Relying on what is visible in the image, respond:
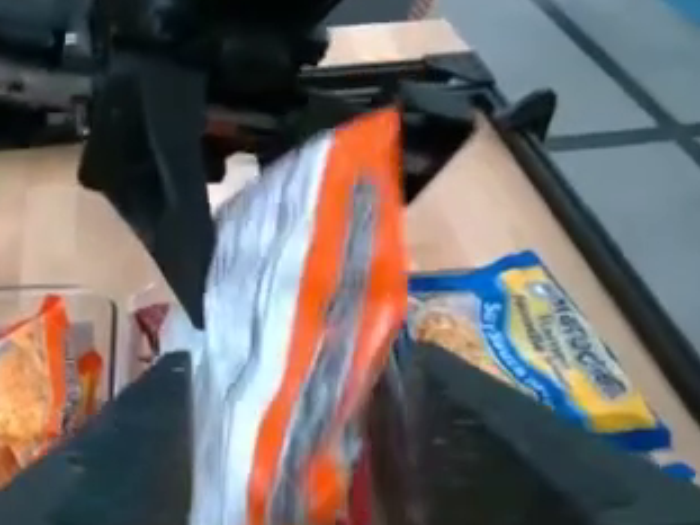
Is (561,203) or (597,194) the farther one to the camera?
(597,194)

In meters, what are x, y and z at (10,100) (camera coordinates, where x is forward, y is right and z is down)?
(0.232, -0.114, -0.055)

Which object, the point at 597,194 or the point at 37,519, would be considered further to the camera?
the point at 597,194

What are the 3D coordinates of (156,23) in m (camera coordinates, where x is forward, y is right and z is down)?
(0.227, -0.062, -0.076)

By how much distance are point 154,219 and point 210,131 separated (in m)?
0.049

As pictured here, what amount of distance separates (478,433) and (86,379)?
37.6cm

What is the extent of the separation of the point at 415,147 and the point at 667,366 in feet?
1.253

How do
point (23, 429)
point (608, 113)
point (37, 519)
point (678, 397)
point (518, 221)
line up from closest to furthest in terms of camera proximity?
1. point (37, 519)
2. point (23, 429)
3. point (678, 397)
4. point (518, 221)
5. point (608, 113)

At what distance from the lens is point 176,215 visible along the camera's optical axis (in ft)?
0.698

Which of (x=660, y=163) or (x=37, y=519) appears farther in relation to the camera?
(x=660, y=163)

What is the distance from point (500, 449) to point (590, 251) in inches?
24.10

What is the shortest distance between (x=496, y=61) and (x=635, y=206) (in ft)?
2.449

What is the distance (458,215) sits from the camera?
69.3 centimetres

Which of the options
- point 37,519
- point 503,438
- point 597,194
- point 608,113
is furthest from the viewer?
point 608,113

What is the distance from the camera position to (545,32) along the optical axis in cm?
274.2

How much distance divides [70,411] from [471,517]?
0.360 meters

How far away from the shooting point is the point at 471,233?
677 millimetres

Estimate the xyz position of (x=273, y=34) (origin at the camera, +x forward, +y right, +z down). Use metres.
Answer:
(0.250, -0.027, -0.078)

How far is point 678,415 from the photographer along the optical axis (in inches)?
22.13

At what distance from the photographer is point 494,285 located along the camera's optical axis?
1.612ft

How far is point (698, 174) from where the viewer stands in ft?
7.289

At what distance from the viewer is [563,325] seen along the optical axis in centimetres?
46.8

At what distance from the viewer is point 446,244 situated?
0.662 m
